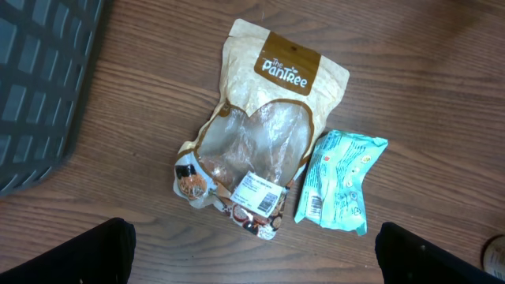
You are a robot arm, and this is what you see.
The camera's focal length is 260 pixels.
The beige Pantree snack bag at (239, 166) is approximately 4.7 in in width.
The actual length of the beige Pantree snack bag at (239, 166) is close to 8.3 in.
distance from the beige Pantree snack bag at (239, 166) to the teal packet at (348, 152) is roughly 4.8 in
